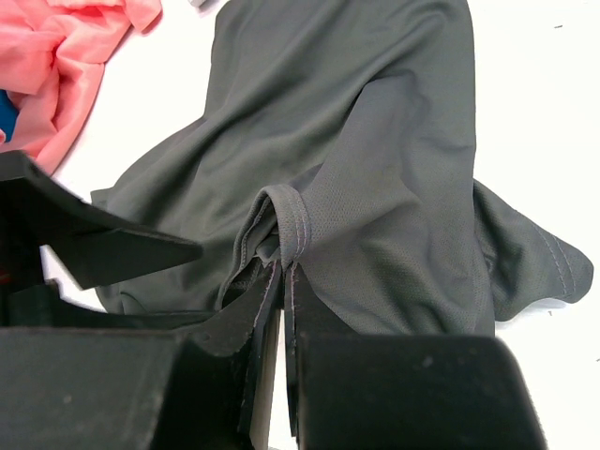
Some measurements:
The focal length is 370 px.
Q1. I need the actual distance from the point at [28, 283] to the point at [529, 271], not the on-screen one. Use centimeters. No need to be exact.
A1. ~24 cm.

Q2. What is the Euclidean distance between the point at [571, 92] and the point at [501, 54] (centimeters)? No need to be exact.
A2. ~5 cm.

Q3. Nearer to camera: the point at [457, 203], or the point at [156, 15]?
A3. The point at [457, 203].

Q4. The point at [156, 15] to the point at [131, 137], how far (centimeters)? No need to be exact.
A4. ~14 cm.

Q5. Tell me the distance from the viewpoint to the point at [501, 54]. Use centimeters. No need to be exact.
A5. ~25 cm.

